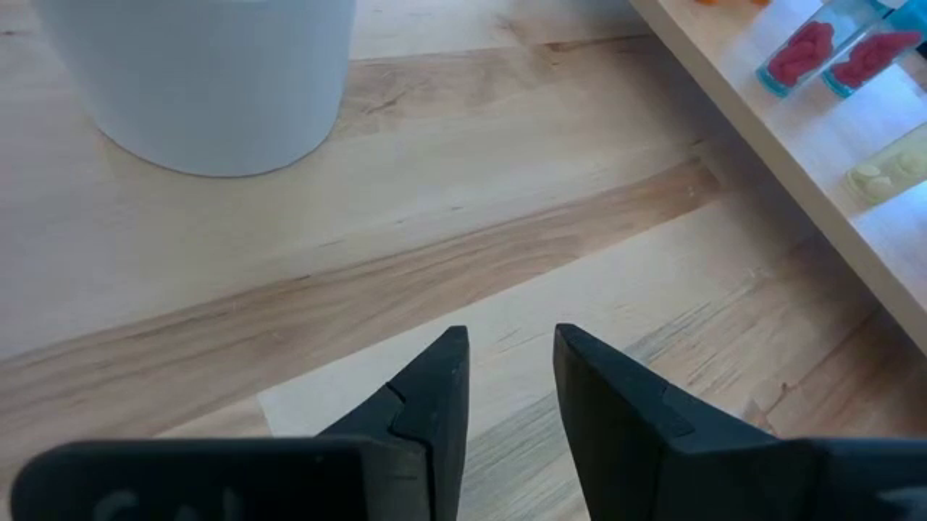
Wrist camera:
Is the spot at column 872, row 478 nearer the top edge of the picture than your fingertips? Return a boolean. False.
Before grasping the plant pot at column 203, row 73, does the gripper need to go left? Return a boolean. true
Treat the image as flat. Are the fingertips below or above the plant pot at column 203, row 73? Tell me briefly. In the image, the fingertips are below the plant pot at column 203, row 73.
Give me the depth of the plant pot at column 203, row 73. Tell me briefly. Estimated at 126 mm.
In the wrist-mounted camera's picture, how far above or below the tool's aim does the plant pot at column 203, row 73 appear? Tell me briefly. Shift 61 mm up to line up.
